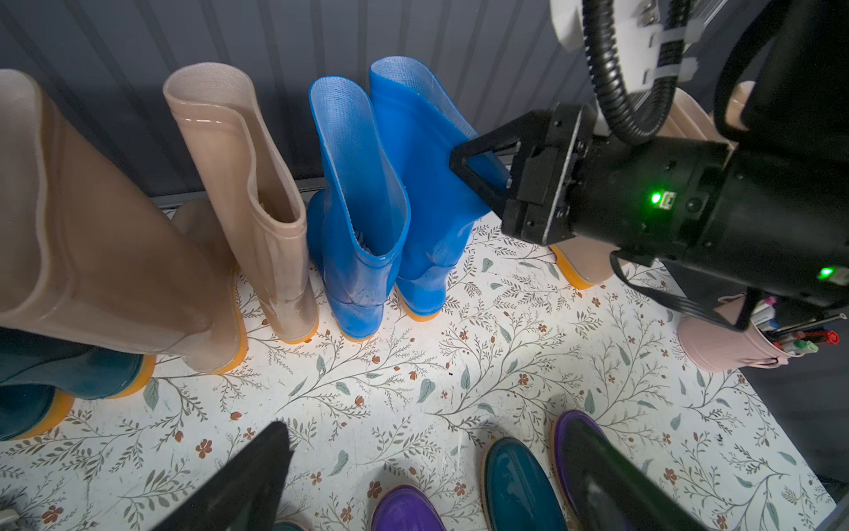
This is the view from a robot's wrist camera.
> Approaching the bright blue rubber rain boot @ (346, 240) to sweep it over to the beige boot @ (210, 94): come at it from the left or right, in camera terms? Answer in JSON.
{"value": "right"}
> If tape were laid horizontally from the left edge of the picture, which would it reach only using more tape, the bright blue rubber rain boot @ (346, 240) or the beige boot @ (210, 94)? Answer in JSON.
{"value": "the bright blue rubber rain boot"}
